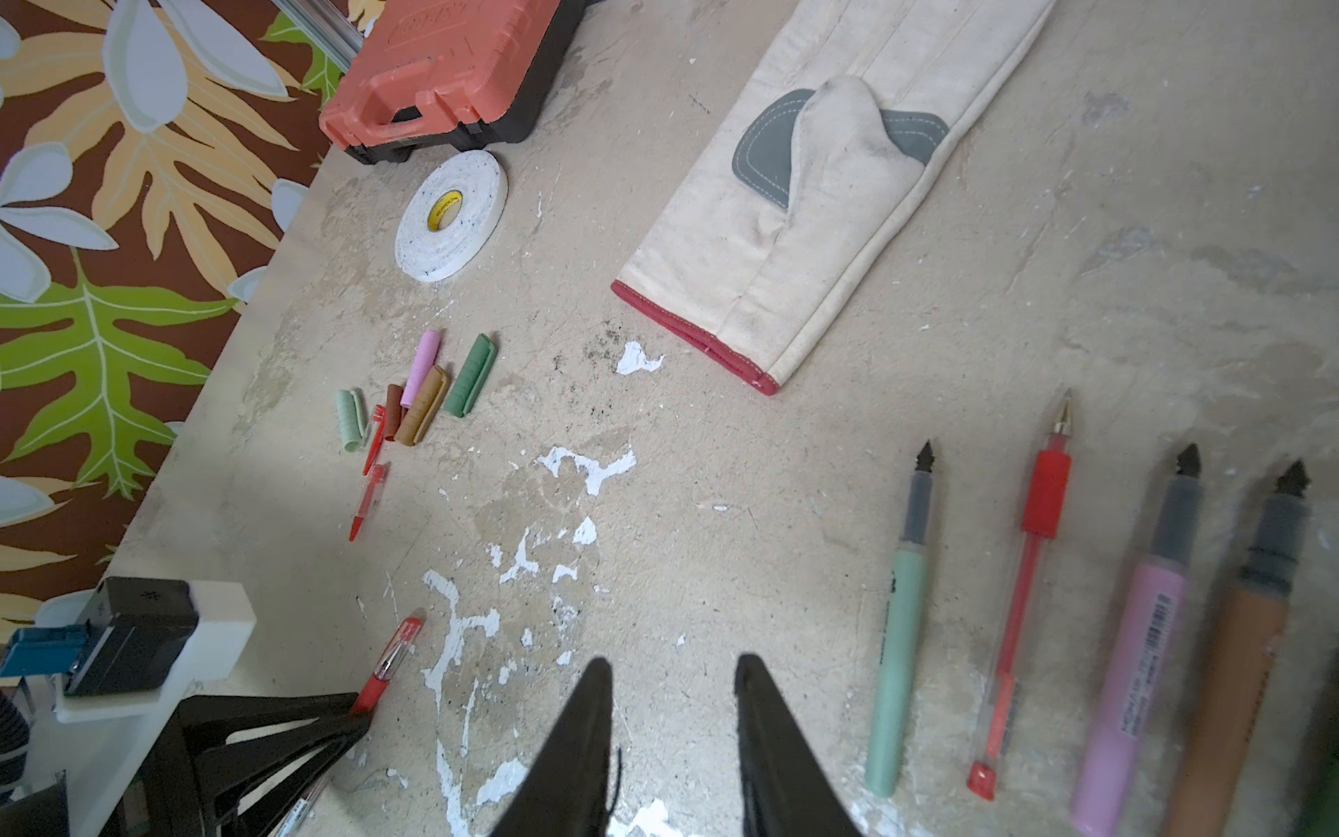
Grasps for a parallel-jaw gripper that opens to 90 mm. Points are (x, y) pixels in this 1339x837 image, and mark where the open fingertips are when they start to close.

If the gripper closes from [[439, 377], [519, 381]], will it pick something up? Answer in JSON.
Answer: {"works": false, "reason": "slips"}

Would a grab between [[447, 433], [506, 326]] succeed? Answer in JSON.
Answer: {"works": true}

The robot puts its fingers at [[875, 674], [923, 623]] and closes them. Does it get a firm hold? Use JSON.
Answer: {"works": false, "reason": "too_narrow"}

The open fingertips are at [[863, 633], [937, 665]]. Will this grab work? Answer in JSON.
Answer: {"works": true}

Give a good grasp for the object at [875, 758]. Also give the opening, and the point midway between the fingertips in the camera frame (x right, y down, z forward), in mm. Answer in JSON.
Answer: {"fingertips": [[860, 592], [957, 623]], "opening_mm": 34, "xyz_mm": [92, 69, 181]}

